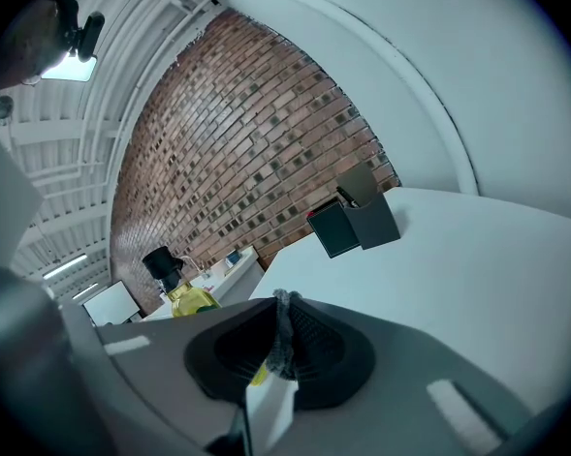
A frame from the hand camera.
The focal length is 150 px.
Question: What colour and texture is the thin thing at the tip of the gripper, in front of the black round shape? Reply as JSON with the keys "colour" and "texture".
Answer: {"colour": "grey", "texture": "fuzzy"}

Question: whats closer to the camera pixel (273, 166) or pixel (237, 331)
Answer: pixel (237, 331)

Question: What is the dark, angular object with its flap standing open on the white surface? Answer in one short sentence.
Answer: It is an open box.

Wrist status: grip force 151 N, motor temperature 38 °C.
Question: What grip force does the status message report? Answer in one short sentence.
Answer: The reported grip force is 151 N.

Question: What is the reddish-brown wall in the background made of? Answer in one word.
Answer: Brick

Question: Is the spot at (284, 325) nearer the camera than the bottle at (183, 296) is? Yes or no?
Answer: yes

